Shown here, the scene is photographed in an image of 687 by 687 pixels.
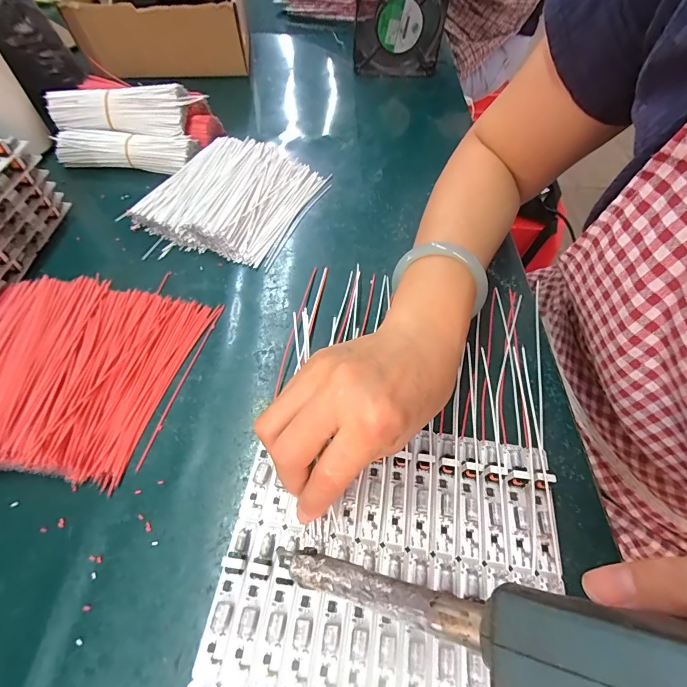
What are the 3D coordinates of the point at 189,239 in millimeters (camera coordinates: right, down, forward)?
(-145, -98, 348)

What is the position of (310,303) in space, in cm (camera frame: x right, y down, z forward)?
(-2.9, -3.5, 32.2)

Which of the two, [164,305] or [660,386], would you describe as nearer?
[660,386]

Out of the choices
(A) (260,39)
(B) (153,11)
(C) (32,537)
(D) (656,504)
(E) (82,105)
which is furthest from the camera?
(A) (260,39)

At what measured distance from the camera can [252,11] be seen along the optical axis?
2.779ft

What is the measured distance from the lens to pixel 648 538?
0.275 m

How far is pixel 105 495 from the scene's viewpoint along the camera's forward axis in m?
0.233

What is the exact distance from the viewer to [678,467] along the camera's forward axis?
221mm

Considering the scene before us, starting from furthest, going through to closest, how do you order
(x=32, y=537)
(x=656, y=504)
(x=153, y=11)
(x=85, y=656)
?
(x=153, y=11), (x=656, y=504), (x=32, y=537), (x=85, y=656)

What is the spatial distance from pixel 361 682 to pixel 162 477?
0.162m

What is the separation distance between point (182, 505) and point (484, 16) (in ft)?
3.853

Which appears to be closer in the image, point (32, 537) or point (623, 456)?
point (32, 537)

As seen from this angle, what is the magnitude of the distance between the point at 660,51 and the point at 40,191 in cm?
46.5

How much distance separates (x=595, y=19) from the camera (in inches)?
8.21

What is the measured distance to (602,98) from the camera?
9.00 inches

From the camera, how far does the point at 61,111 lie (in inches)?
15.66

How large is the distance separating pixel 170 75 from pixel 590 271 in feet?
1.989

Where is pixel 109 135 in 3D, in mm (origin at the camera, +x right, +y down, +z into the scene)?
(-255, -227, 402)

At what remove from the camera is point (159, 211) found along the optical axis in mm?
351

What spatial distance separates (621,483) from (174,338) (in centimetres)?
36.8

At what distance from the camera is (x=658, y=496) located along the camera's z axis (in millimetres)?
269

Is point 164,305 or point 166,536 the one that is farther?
point 164,305

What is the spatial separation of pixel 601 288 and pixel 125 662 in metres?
0.329
